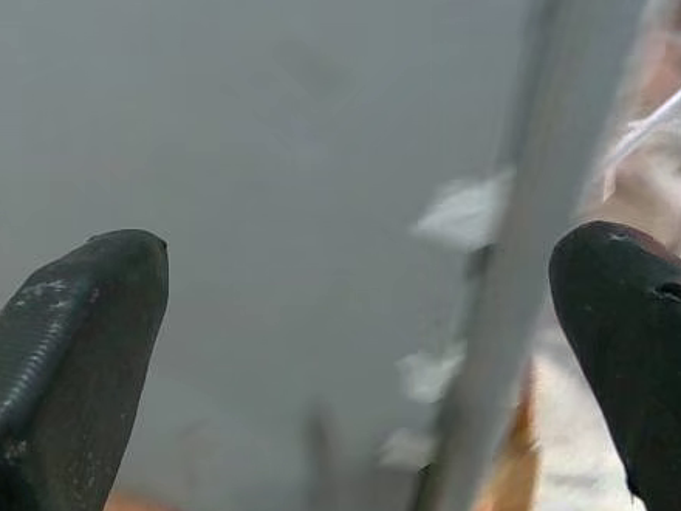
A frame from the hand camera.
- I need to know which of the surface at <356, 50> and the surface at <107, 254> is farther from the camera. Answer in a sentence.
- Between the surface at <356, 50> and the surface at <107, 254>, the greater distance from the camera belongs to the surface at <356, 50>.
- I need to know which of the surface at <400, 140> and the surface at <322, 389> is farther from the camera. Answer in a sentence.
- Between the surface at <400, 140> and the surface at <322, 389>, the greater distance from the camera belongs to the surface at <322, 389>.
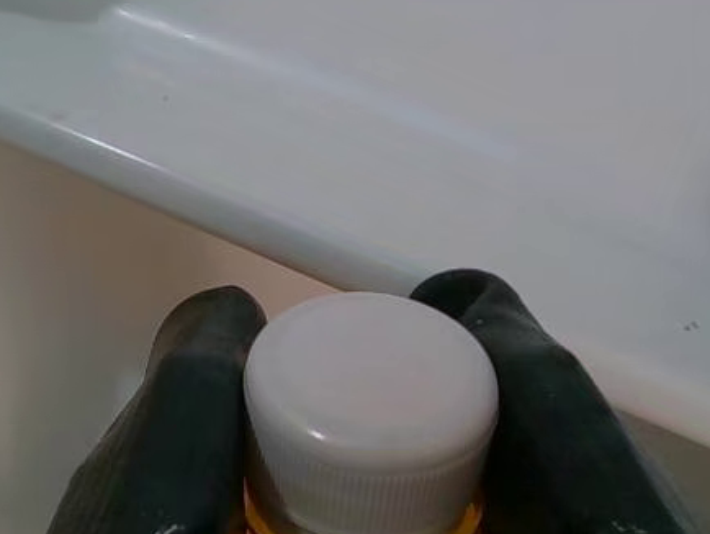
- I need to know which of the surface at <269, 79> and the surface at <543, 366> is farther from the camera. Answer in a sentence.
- Between the surface at <269, 79> and the surface at <543, 366>, the greater distance from the camera belongs to the surface at <269, 79>.
